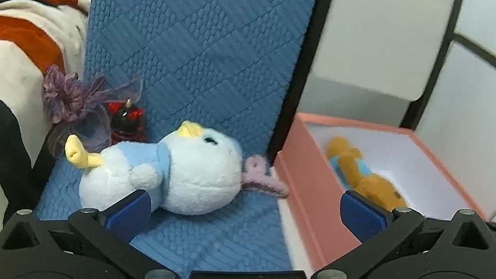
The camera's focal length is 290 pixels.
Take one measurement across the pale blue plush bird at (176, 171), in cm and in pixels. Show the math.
True size ~ 11.6 cm
Endpoints: (171, 132), (182, 214)
Size in the image = sqrt((182 - 171)**2 + (214 - 132)**2) = 83 px
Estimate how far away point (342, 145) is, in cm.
55.2
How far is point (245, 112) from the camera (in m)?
0.52
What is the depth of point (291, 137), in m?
0.53
